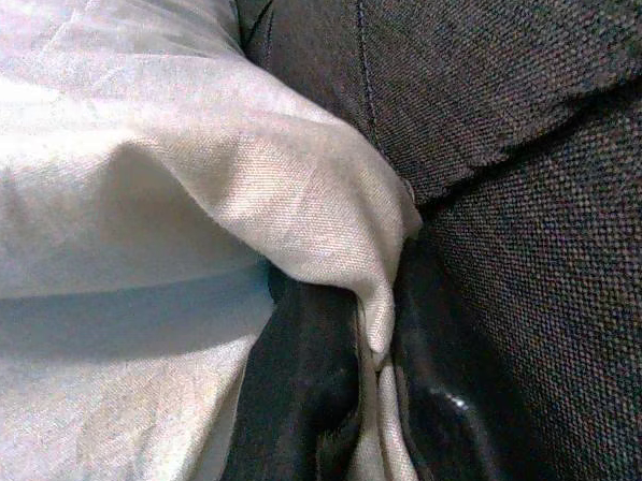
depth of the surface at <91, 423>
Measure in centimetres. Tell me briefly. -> Close to 8.1 cm.
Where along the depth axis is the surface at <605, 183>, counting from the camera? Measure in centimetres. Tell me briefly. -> The depth is 6.2 cm.
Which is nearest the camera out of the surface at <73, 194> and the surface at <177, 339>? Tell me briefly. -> It looks like the surface at <73, 194> is nearer.
